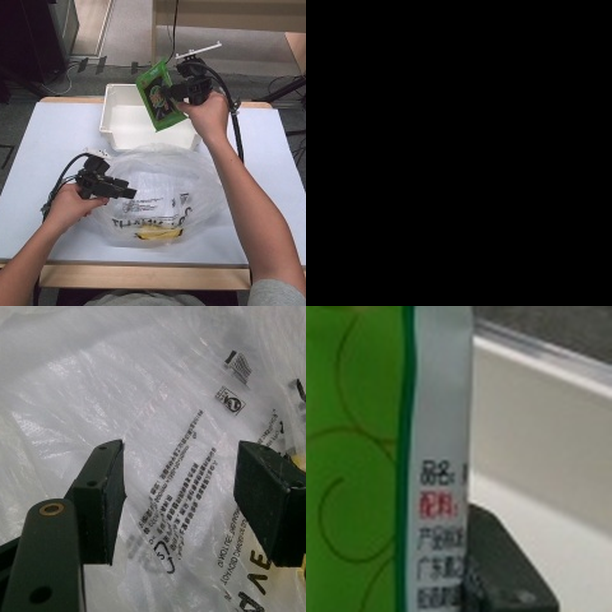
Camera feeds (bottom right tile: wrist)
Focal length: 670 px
The 3D distance between the spot at pixel (x=595, y=307) and the spot at pixel (x=511, y=446) comes to 119.7 centimetres.
From where the picture was taken, the spot at pixel (x=520, y=421) is about 32.1 centimetres away.
From the camera's viewpoint, the farther of the packet at (x=369, y=474) and the spot at pixel (x=511, y=446) is the spot at pixel (x=511, y=446).
The distance between the lens and the spot at pixel (x=517, y=375) is 30.4 centimetres.
The distance from the camera to the spot at pixel (x=397, y=523) is 7.6 centimetres.
In the comparison between the spot at pixel (x=576, y=604) and the spot at pixel (x=595, y=307), the closer to the camera is the spot at pixel (x=576, y=604).
The spot at pixel (x=576, y=604) lies at a distance from the packet at (x=369, y=474) of about 25.7 centimetres.
